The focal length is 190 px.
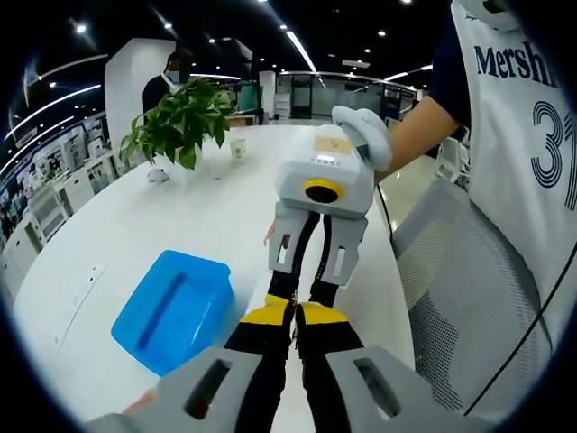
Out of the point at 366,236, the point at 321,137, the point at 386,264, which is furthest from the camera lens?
the point at 366,236

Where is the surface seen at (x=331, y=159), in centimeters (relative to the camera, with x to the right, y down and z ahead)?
(2.4, -3.5, 10.9)

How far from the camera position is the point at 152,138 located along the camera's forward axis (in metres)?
0.406

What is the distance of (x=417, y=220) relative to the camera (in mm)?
294

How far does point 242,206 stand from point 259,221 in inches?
3.10

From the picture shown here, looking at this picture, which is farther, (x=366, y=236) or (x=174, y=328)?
(x=366, y=236)

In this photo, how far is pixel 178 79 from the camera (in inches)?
37.30

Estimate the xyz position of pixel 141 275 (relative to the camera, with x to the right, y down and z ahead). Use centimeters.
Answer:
(-27.3, 10.6, 25.6)

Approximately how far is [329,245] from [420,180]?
10.488 feet

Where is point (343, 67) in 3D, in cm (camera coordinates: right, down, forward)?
(159.4, -465.9, 436.7)

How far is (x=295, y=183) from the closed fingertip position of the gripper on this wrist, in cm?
8.1

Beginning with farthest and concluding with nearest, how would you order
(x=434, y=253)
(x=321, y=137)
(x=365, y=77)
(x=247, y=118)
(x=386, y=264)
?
(x=365, y=77) > (x=247, y=118) > (x=386, y=264) > (x=434, y=253) > (x=321, y=137)

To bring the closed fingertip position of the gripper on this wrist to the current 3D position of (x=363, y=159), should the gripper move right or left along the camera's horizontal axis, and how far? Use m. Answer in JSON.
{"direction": "right", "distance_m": 0.047}

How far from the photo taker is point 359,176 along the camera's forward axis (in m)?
0.108

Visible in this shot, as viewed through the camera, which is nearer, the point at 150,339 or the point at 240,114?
the point at 150,339

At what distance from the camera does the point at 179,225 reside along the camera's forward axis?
37.9 centimetres

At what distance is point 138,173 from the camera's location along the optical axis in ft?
2.316

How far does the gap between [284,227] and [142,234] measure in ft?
1.282

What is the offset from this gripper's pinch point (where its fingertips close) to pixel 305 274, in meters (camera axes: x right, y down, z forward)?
(0.017, 0.029, 0.168)

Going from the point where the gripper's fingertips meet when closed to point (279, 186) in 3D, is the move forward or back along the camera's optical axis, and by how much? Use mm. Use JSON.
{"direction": "forward", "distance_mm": 20}

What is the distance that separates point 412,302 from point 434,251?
0.092 m

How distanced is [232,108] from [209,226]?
0.395 m

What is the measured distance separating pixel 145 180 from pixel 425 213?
0.931 metres

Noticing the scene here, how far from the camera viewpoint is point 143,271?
0.264 metres

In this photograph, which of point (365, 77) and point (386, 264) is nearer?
point (386, 264)

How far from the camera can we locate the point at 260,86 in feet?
4.726

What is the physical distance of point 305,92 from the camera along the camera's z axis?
5.378 meters
